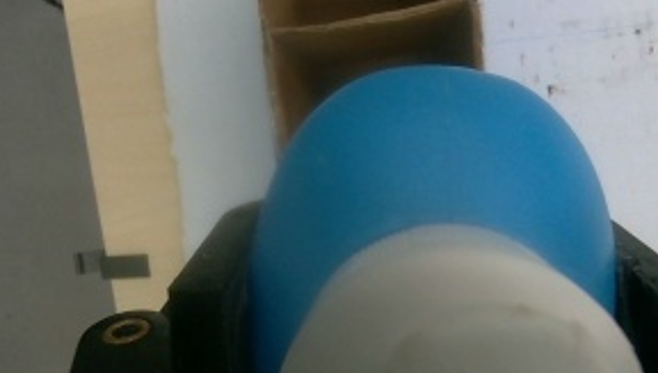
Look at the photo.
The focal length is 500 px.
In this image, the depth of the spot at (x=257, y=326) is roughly 0.083 m.
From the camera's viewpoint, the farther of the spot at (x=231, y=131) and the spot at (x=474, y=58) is the spot at (x=231, y=131).
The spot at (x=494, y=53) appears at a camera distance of 0.377 m.
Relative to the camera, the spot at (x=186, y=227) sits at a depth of 0.432 m.
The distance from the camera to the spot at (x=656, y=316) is 0.072 m.
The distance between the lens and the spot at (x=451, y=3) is 0.221 m.
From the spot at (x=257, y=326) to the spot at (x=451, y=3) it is 0.186 m.
